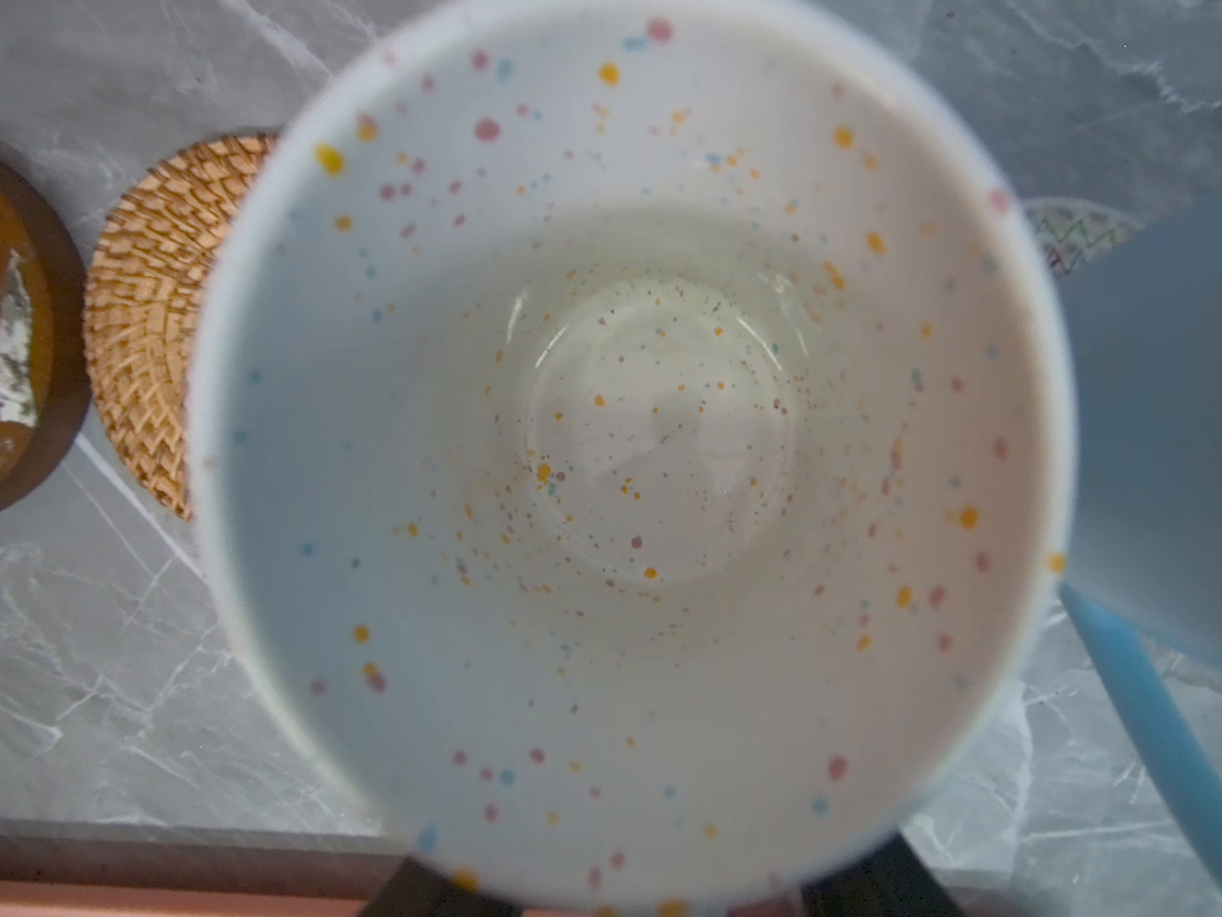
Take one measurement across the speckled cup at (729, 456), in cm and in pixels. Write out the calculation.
Physical size ≈ 8.7 cm
Edge pixels: (192, 456), (1072, 456)
Size in the image = 1072 - 192 = 880 px
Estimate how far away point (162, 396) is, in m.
0.15
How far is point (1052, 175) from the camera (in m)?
0.15
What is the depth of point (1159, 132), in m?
0.15
